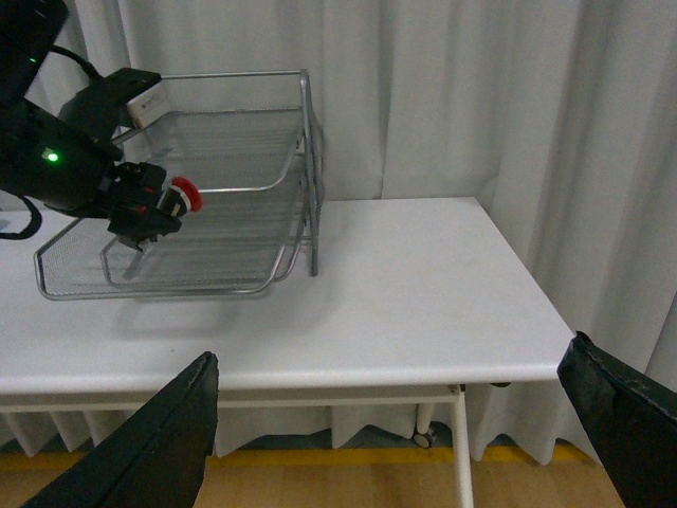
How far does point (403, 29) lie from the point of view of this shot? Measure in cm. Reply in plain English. From the lens, point (403, 29) is about 66.4 centimeters away.
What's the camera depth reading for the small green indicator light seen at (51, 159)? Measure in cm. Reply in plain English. The small green indicator light seen at (51, 159) is at a depth of 28.5 centimeters.
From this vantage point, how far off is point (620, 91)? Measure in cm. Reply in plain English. Point (620, 91) has a depth from the camera of 64.0 centimeters.
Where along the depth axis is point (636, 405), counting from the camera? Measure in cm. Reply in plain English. From the look of it, point (636, 405) is 7.7 centimeters from the camera.
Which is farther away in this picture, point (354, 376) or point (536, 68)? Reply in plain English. Between point (536, 68) and point (354, 376), the one that lies farther from the camera is point (536, 68).
